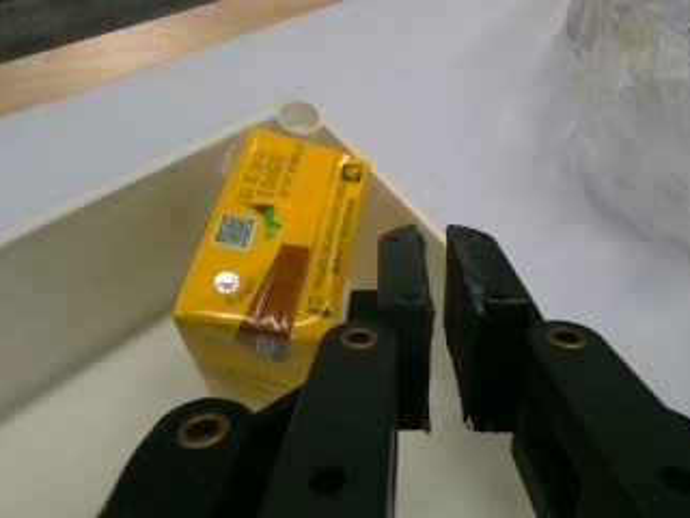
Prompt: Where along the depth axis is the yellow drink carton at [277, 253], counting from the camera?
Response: ~4.9 in

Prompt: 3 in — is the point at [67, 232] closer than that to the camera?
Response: no

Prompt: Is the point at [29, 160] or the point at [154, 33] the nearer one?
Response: the point at [29, 160]

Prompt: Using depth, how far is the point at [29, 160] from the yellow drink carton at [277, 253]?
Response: ~8.1 in

